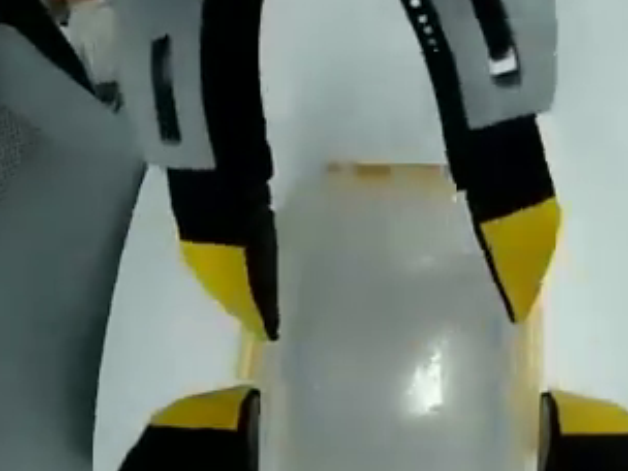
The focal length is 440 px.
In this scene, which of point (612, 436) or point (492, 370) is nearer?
point (612, 436)

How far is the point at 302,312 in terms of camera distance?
0.812 ft

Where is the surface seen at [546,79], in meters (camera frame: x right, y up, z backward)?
(0.047, 0.032, -0.075)

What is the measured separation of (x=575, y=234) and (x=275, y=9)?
0.333 m

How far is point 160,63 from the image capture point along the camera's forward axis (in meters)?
0.091

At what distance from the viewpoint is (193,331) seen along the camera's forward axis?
0.258m

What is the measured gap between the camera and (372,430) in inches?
8.29

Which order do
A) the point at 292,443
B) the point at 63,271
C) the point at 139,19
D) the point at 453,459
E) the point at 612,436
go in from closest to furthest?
the point at 612,436 < the point at 139,19 < the point at 453,459 < the point at 292,443 < the point at 63,271

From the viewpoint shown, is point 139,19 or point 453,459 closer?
point 139,19

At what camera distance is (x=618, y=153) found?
9.43 inches

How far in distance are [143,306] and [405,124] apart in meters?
0.216

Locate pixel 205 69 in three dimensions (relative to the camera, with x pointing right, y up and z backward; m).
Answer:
(-0.025, 0.036, -0.090)

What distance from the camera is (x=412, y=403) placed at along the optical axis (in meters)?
0.212

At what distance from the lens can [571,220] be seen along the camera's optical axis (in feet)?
0.758

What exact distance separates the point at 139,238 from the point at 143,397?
111mm

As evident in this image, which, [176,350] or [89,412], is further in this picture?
[89,412]

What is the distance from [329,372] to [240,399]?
0.429 ft

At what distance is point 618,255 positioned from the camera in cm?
21.4

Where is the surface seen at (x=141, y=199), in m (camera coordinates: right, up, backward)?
(-0.132, 0.024, -0.312)

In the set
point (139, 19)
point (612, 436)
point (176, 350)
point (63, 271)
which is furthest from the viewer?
point (63, 271)

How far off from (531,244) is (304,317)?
0.542ft

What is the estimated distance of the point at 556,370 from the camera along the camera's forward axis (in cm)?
19.9

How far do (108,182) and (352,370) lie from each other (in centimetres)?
23.5
